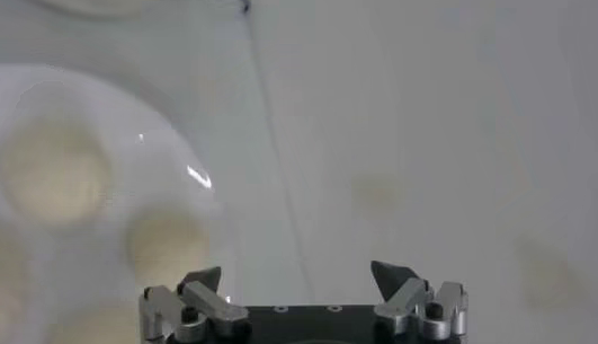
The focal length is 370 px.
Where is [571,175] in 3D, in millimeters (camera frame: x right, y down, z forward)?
(287, 4, 403)

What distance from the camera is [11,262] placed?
0.257m

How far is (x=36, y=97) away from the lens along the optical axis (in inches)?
11.27

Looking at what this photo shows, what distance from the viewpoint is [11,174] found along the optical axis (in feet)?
0.886

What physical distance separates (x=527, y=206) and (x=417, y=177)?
126 mm

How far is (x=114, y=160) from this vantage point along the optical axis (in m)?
0.342

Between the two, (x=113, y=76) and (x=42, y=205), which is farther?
(x=113, y=76)

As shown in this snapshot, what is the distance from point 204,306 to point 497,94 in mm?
426

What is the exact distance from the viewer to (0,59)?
0.291 metres

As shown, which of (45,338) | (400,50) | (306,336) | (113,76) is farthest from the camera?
(400,50)

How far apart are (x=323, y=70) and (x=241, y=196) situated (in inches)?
9.34

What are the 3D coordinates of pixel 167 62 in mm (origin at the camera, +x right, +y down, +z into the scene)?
(-156, -129, 439)

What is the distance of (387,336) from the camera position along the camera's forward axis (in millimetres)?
150

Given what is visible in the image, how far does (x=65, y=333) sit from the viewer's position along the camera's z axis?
0.897ft

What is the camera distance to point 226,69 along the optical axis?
529mm

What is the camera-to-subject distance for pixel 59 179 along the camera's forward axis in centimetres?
29.8

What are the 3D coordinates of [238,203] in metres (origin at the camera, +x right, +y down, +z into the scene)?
(-0.078, 0.040, 0.476)

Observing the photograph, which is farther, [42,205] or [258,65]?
[258,65]

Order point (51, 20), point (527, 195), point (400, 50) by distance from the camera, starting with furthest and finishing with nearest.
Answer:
point (400, 50) > point (527, 195) > point (51, 20)

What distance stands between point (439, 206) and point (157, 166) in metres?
0.339

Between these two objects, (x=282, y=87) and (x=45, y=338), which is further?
(x=282, y=87)

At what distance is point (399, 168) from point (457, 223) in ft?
0.330

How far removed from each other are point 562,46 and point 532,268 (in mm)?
244
